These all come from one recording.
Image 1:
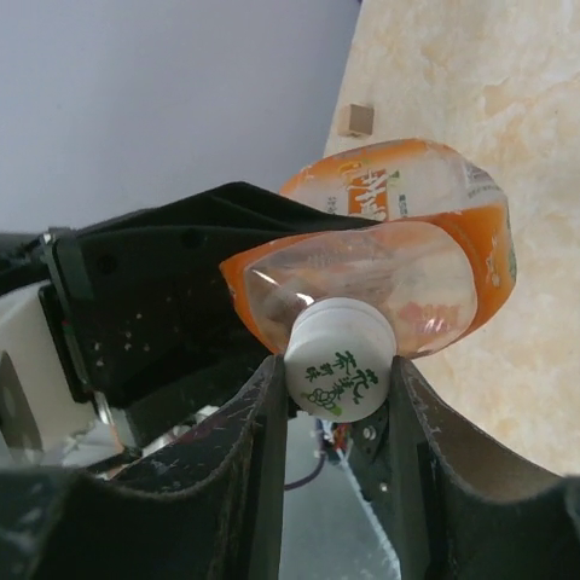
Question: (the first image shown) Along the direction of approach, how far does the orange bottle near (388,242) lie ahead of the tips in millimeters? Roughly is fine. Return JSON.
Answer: {"value_mm": 45}

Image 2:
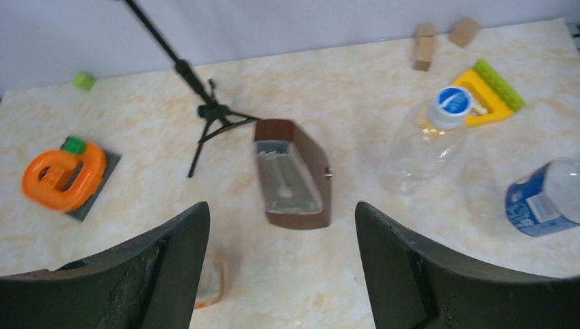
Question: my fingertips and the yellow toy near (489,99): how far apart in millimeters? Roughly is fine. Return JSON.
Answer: {"value_mm": 442}

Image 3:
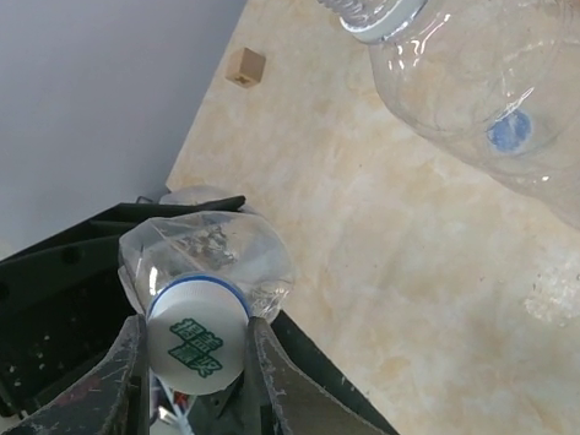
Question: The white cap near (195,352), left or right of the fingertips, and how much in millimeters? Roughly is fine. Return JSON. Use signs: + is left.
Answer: {"left_mm": 2}

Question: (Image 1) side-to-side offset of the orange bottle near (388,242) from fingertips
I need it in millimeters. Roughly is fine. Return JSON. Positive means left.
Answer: {"left_mm": -15}

